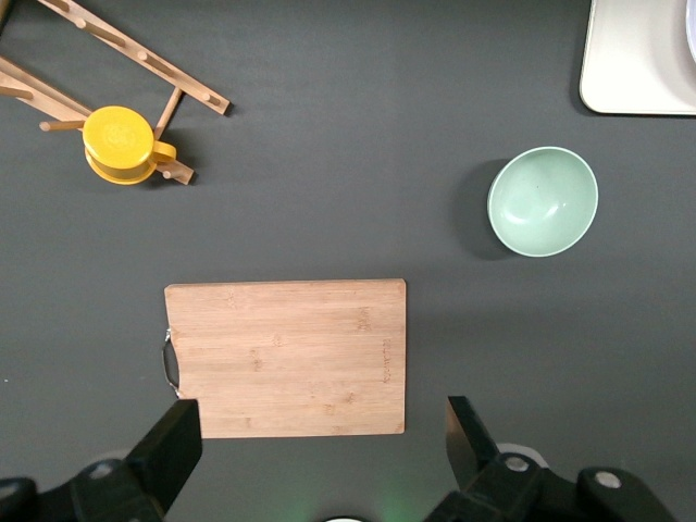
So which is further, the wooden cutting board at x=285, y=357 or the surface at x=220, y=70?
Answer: The wooden cutting board at x=285, y=357 lies farther out.
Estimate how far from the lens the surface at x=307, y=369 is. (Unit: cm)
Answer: It's 60.4 cm away.
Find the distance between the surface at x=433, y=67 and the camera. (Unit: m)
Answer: It's 0.524 m away.
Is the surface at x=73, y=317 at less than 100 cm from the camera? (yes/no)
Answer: Yes
